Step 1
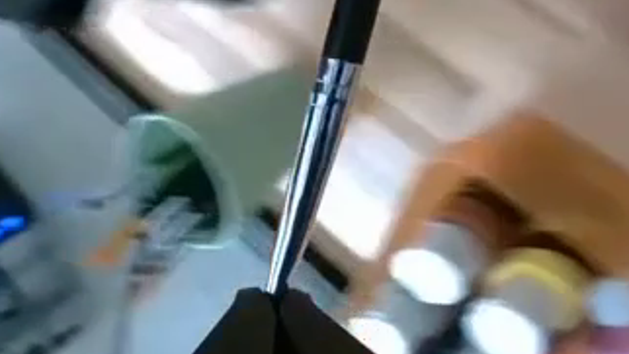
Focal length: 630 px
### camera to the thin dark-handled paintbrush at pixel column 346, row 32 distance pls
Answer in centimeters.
9.3

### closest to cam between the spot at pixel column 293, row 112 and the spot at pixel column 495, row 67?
spot at pixel column 495, row 67

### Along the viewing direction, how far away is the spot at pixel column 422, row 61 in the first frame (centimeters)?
33.6

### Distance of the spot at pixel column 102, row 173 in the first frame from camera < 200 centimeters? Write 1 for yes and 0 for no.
0

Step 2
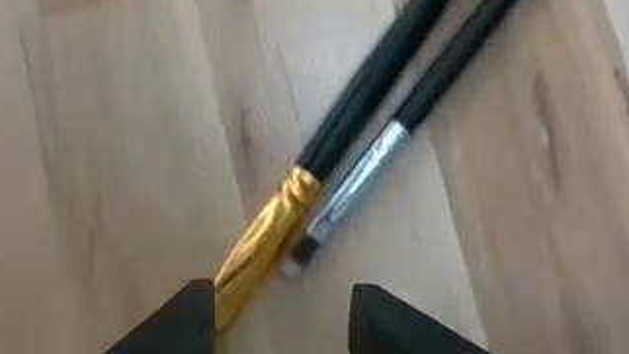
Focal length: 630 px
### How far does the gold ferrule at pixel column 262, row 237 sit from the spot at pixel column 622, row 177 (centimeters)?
7.8

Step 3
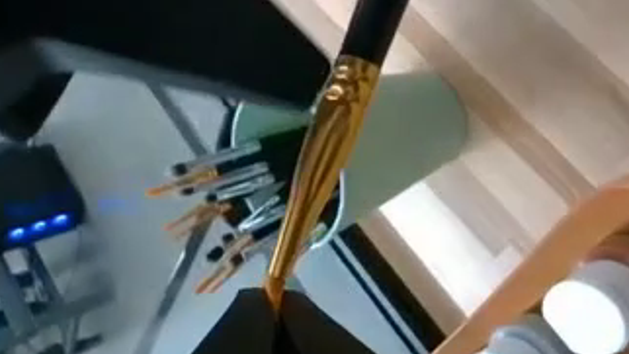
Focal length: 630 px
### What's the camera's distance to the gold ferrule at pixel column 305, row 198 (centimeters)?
10.6

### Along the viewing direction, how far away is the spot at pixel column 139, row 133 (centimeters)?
259.2

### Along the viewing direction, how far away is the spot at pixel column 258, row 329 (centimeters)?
8.4

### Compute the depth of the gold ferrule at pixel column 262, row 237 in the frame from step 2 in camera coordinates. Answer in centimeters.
13.9

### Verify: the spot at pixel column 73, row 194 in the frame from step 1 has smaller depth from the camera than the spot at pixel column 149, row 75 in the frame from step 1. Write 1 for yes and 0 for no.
0

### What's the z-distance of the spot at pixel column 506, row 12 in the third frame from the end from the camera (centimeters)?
29.7

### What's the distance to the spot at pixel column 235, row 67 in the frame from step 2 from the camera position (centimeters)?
14.9

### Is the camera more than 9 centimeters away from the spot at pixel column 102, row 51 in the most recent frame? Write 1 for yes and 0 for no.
1

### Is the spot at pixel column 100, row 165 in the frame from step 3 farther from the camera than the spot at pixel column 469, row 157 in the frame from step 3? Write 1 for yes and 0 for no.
1

